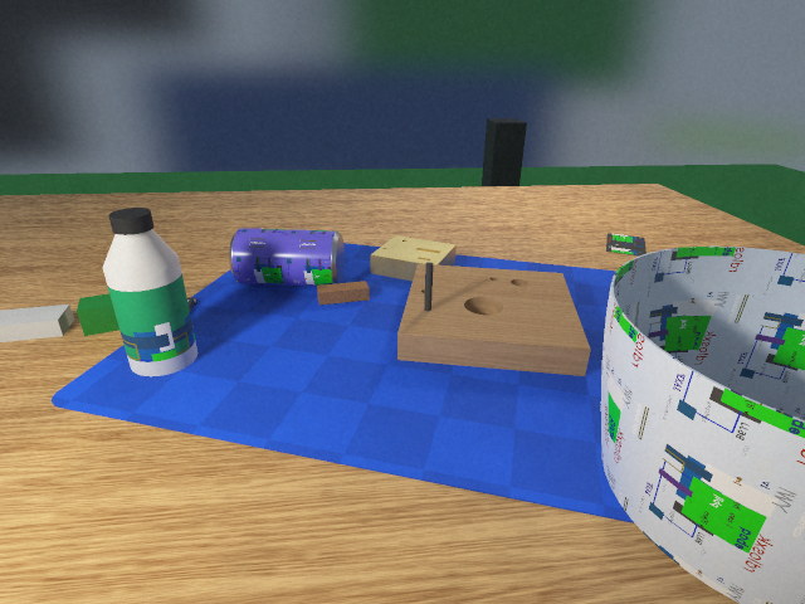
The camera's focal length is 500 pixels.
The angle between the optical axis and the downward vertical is 63 degrees.
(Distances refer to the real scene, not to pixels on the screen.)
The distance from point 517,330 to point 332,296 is 0.21 meters.
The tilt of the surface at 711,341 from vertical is 9 degrees.
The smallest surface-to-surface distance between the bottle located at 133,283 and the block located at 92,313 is 0.06 meters.
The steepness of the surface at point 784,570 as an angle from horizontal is 80 degrees.
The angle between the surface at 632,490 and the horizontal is 79 degrees.
